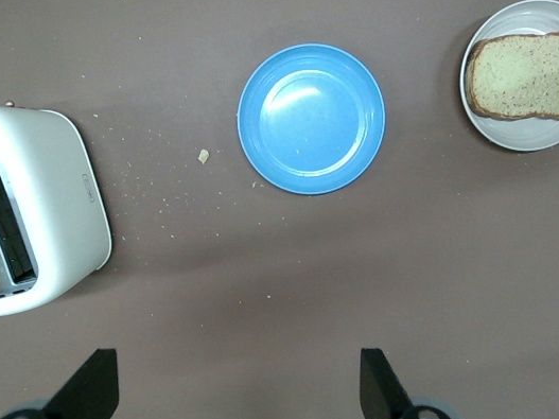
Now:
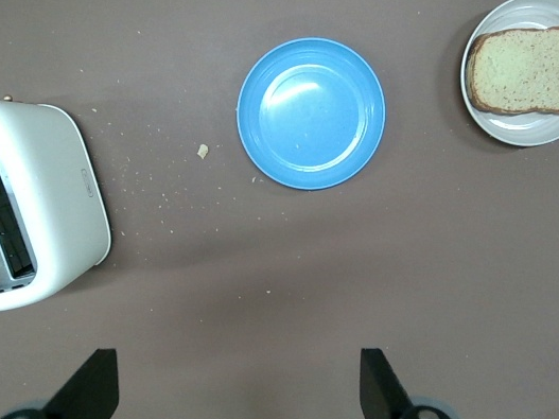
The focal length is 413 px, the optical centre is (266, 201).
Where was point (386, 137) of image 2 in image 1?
[386, 142]
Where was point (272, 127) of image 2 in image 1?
[272, 132]
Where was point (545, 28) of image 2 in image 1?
[544, 33]
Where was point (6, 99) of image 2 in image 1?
[8, 104]
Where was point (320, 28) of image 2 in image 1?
[320, 34]
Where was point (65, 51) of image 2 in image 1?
[66, 57]
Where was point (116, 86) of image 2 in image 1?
[117, 92]
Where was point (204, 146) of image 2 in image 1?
[204, 152]
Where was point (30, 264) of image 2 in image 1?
[31, 269]
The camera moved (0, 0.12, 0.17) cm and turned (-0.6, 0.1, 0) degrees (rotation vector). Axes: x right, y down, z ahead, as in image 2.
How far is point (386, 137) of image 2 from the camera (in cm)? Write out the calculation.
In image 1: (386, 142)
Lens distortion: small
Without the rotation = (386, 142) rotated by (0.6, -0.1, 0) degrees = (385, 138)
Shift in x = 385 - 386 = -1 px, too small to triangulate
Depth by eye ~ 58.0 cm
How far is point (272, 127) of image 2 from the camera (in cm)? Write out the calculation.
In image 1: (272, 132)
Lens distortion: small
Without the rotation = (272, 132) rotated by (0.6, -0.1, 0) degrees = (271, 128)
Shift in x = 271 - 272 = -1 px, too small to triangulate
Depth by eye ~ 56.3 cm
